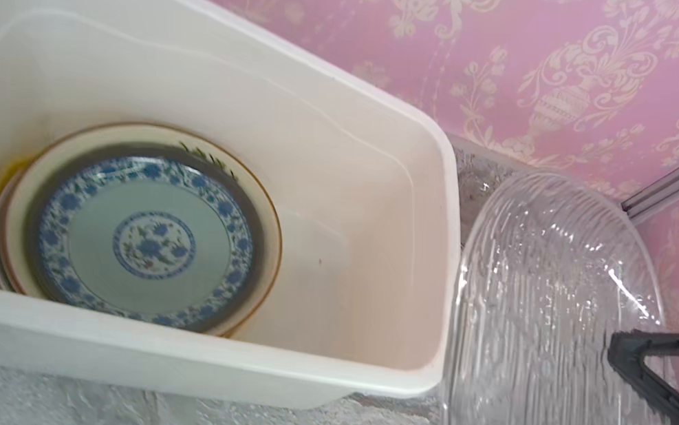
I'd like to know the distance between pixel (97, 328) and pixel (545, 87). Use millimeters. Reply in plain English.
The segment joining pixel (97, 328) and pixel (545, 87) has a length of 602 mm.
How far away does pixel (294, 113) sit from the point where this was shot? Use millimeters. Reply in plain English.
Pixel (294, 113) sits 422 mm from the camera.
What's the depth of pixel (664, 153) in this frame? Use millimeters. Reply in plain English.
In this image, the depth of pixel (664, 153) is roughly 724 mm.
Depth estimate for pixel (545, 87), please. Use millimeters. Reply in plain English.
Pixel (545, 87) has a depth from the camera of 629 mm.
How far does pixel (250, 105) lie from the point of view of this shot? Use millimeters. Reply in plain English.
The estimated depth of pixel (250, 105) from the camera is 424 mm.
How far does the camera sit from pixel (171, 325)? Use millimeters. Reply in plain English.
Pixel (171, 325) is at a depth of 370 mm.
how about pixel (97, 328), is it farther than 100 mm from the camera
(Y/N)
Y
